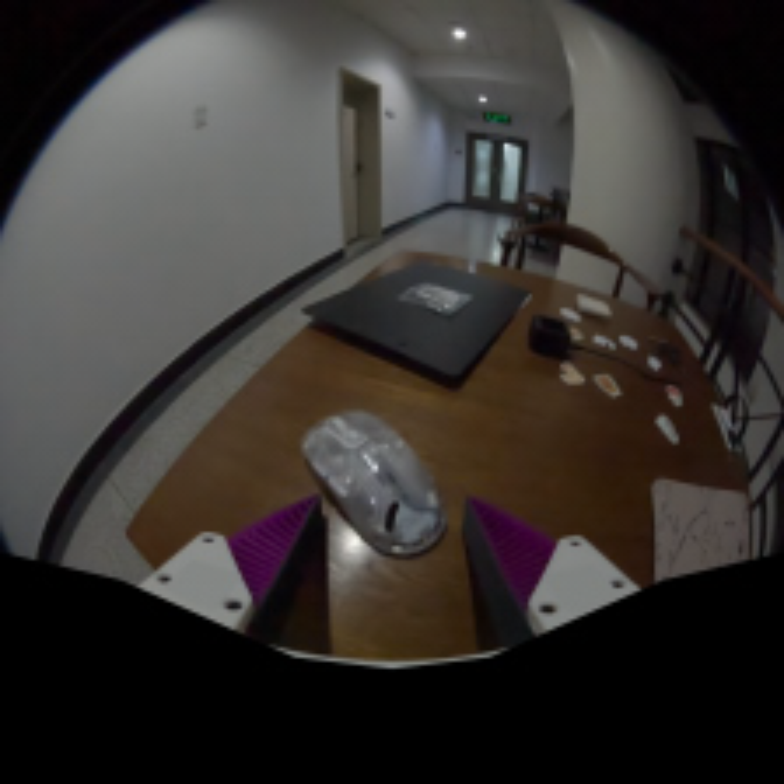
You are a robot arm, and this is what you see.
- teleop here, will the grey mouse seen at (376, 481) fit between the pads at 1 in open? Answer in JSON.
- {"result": false}
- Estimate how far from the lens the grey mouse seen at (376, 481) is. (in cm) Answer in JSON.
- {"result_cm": 18.8}
